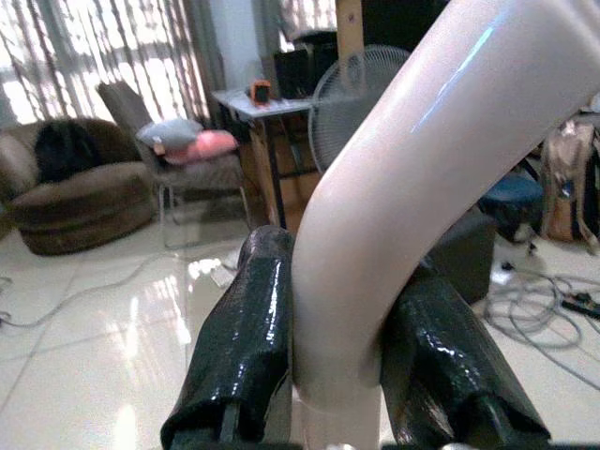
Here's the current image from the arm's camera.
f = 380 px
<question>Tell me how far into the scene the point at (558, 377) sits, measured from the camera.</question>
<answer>92.2 centimetres</answer>
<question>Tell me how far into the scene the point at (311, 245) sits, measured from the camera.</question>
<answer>6.6 centimetres</answer>
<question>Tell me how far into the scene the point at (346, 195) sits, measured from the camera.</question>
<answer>6.3 centimetres</answer>
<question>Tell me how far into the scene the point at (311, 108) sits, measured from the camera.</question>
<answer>93.7 centimetres</answer>
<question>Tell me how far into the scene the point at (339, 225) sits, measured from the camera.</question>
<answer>6.2 centimetres</answer>
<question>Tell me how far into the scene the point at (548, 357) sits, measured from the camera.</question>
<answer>97.5 centimetres</answer>
